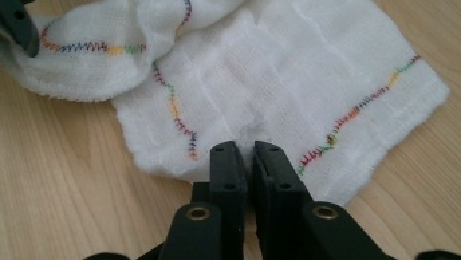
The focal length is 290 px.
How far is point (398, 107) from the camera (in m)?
0.170
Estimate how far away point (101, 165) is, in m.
0.140
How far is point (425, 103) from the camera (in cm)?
17.3
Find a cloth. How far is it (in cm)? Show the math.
Position in the image: (280, 65)
Edges: (48, 93), (446, 93)
Apparent size = 446 − 48 = 398 px
Actual size ≈ 22.7 cm
Distance = focal length × actual size / apparent size = 290 × 22.7 / 398 = 16.5 cm
